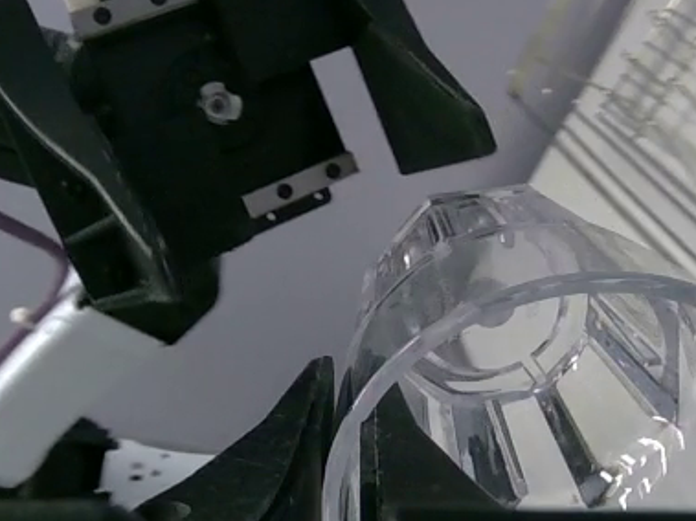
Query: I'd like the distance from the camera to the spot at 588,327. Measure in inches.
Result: 7.7 in
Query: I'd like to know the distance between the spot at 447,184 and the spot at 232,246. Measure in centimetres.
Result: 53.9 cm
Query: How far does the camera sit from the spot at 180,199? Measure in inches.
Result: 10.2 in
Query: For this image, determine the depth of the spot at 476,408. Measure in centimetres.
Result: 20.0 cm
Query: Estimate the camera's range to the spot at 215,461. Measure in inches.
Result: 3.6 in
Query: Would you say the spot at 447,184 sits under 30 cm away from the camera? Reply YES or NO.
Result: NO
